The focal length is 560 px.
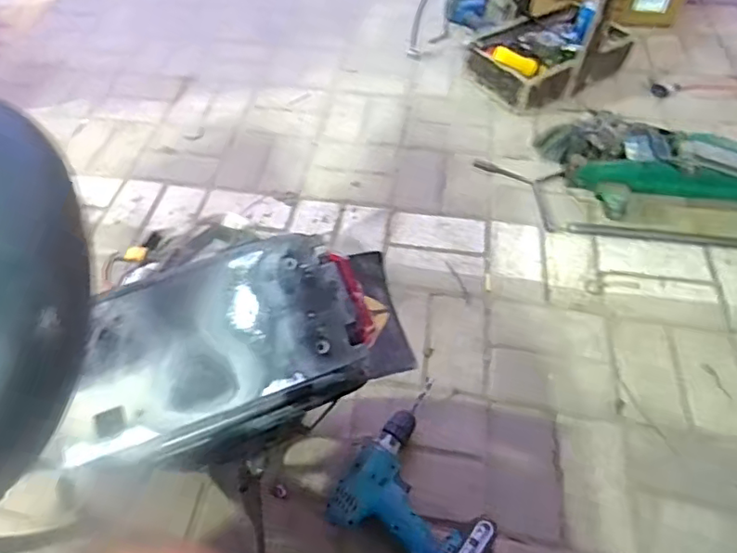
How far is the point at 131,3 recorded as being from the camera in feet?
5.477

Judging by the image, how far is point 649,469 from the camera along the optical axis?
33.72 inches

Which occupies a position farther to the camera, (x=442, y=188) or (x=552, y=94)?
(x=552, y=94)

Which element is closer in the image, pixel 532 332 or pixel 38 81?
pixel 532 332

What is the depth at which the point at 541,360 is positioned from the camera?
3.245 feet

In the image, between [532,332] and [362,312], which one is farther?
[532,332]

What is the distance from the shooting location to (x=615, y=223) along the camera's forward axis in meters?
1.165

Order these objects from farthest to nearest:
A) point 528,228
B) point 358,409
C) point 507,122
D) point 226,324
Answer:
1. point 507,122
2. point 528,228
3. point 358,409
4. point 226,324

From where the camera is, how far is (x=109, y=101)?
4.384 ft

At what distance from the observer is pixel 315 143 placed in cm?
129.7

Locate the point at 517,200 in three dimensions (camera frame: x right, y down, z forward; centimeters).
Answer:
(30.5, -15.8, 118.8)

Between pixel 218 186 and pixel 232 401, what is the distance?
0.832m

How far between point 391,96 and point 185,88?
0.527 meters

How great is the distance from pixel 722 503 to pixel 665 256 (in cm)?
45.9

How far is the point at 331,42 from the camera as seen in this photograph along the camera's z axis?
155.4 centimetres

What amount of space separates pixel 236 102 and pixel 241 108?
0.024 metres

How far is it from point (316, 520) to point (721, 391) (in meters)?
0.661

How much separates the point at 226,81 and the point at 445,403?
987mm

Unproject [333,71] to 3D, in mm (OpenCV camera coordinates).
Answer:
(-93, -540, 1457)

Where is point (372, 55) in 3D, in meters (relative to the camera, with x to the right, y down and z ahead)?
(0.010, -0.610, 1.529)

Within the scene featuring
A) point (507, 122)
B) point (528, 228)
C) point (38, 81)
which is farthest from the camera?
point (38, 81)

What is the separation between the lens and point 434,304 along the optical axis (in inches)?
40.99

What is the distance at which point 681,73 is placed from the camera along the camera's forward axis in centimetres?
152.3
